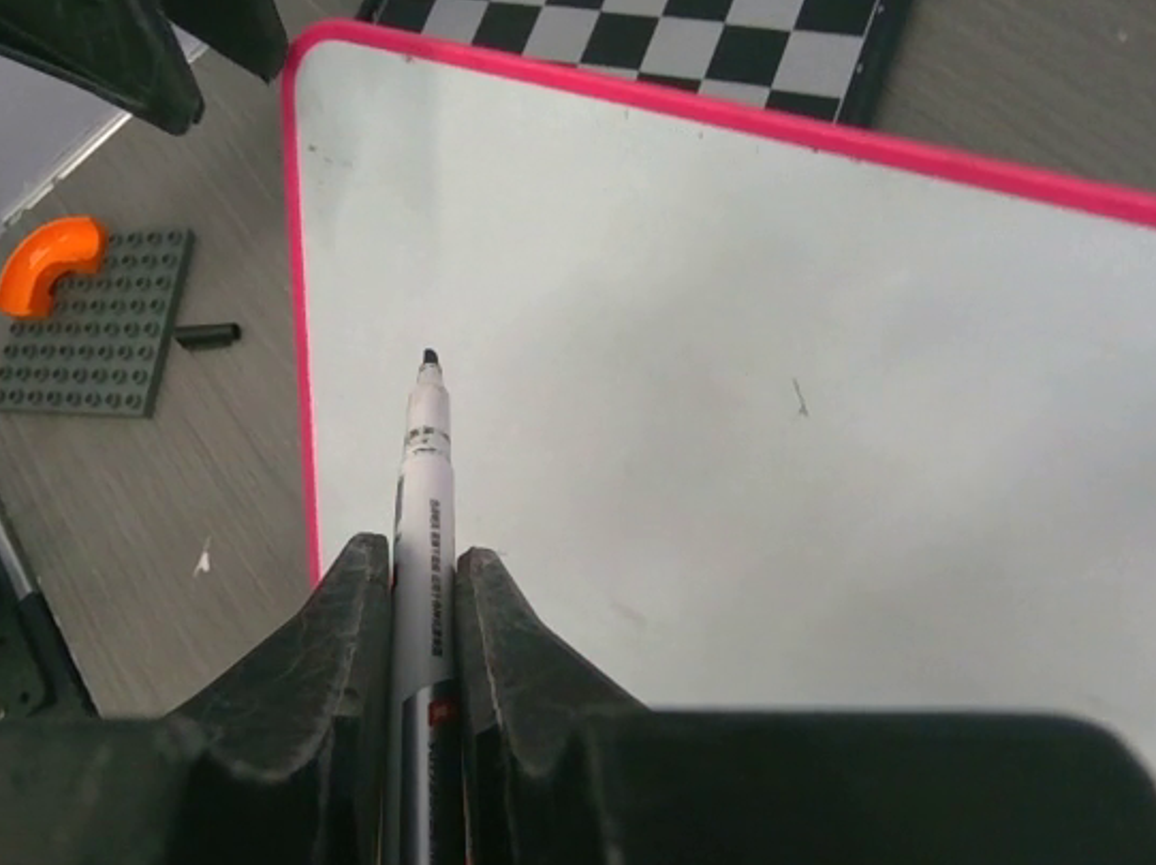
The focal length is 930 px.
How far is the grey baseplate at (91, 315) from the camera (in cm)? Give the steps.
Physical size ≈ 12.5 cm
Edges: (69, 413), (111, 234)
Size in the image = sqrt((111 - 69)^2 + (413 - 234)^2) = 184 px
Depth = focal length * physical size / size in the image = 930 * 12.5 / 184 = 63.2 cm
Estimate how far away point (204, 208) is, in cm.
60.8
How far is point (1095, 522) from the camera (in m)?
0.21
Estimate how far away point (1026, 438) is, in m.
0.21
